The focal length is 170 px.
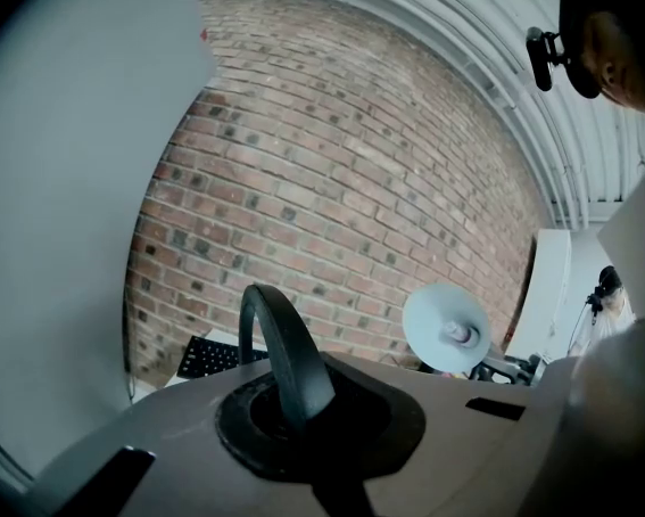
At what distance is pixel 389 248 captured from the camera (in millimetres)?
558

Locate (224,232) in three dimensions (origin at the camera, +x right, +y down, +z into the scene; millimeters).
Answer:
(-270, -74, 434)

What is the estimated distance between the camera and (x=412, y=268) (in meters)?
0.588

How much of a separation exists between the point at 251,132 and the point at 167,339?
70.8 centimetres

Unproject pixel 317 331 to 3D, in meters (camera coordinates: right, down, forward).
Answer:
(-0.013, 0.235, 0.523)

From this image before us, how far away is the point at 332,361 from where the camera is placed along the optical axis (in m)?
0.093

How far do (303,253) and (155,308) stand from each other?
508 millimetres

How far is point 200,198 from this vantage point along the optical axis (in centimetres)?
40.9

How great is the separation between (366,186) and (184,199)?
1.796 ft

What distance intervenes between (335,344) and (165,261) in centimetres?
59.9

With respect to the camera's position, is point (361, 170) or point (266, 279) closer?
point (266, 279)

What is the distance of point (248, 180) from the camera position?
0.438 m

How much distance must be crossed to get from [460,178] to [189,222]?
3.391ft

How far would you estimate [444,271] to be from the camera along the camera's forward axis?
24.82 inches

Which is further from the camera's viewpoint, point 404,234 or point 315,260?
point 404,234

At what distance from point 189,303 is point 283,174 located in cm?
47.3

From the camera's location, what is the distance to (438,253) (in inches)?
24.17

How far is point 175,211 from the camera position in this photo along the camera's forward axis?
39.2 cm

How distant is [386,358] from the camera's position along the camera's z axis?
599mm

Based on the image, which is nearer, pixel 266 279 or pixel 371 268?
pixel 266 279

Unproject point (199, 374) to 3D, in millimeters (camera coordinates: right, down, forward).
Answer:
(-241, 228, 251)
